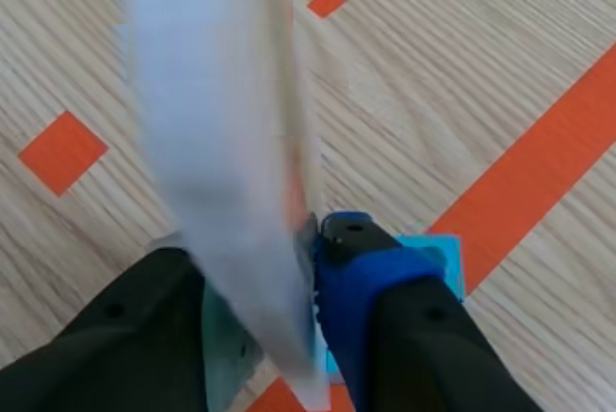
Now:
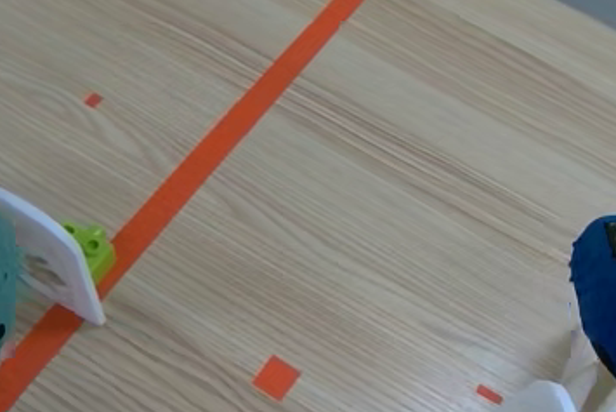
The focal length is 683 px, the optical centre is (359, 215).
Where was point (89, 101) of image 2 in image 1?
[318, 4]
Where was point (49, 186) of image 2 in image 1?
hidden
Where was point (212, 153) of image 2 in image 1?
[565, 148]
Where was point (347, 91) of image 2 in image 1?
out of view
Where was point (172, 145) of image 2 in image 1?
[479, 117]
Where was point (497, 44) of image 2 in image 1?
out of view
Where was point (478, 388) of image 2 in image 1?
out of view
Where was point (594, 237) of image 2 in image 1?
on the gripper
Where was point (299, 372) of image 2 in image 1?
out of view
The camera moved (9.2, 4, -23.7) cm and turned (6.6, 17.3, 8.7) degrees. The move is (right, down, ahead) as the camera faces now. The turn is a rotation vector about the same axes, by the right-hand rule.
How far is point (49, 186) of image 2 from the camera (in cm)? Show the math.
In image 1: hidden, so can't triangulate
Depth ~ 41.0 cm
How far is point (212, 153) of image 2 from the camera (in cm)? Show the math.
In image 1: (565, 148)
Lens distortion: small
Corrected for the turn = (565, 148) rotated by (-6.6, -17.3, -8.7) degrees = (347, 215)
Shift in x = 347 - 212 = 135 px
Pixels from centre = 347 - 359 = -12 px
Depth = (focal length * move right - pixels from centre * move ahead) / shift = (683 * 9.2 - (-12) * (-23.7)) / 135 = (6283.6 - 284.4) / 135 = 5999.2 / 135 = 44.4 cm
